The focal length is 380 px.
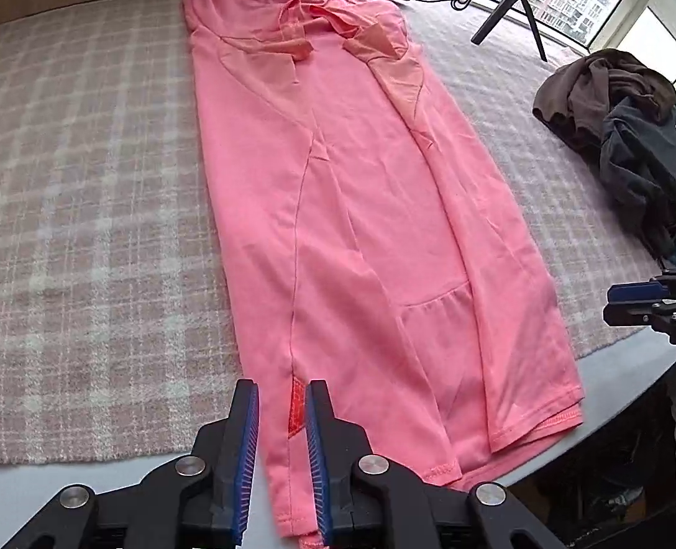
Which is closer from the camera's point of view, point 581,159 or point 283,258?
point 283,258

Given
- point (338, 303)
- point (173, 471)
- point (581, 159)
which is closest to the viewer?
point (173, 471)

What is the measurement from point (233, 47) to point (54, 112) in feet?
0.61

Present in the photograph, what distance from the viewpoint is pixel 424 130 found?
0.34m

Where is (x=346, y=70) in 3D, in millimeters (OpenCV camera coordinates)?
(15, -215, 361)

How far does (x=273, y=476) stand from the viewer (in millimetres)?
182

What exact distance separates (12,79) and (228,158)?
0.28 meters

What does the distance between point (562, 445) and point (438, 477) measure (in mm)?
137

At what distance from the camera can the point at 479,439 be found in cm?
22.8

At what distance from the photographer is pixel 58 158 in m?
0.23

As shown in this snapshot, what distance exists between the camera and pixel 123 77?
0.28 metres

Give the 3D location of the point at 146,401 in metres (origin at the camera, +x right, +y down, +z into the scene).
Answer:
(-0.104, 0.070, 0.182)

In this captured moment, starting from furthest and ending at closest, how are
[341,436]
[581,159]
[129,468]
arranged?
[581,159]
[129,468]
[341,436]

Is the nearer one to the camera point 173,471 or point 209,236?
point 173,471

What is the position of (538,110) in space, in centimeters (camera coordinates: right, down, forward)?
(29.5, -23.5, 45.8)

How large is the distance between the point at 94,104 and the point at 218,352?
248 mm

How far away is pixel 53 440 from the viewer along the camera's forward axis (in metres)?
0.15

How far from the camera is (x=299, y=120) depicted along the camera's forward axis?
0.30 meters

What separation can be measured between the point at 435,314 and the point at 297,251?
0.339 feet

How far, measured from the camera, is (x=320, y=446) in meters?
0.09

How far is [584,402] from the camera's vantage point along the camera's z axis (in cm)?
27.4

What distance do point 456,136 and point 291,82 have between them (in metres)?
0.17

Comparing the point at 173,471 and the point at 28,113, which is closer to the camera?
the point at 173,471
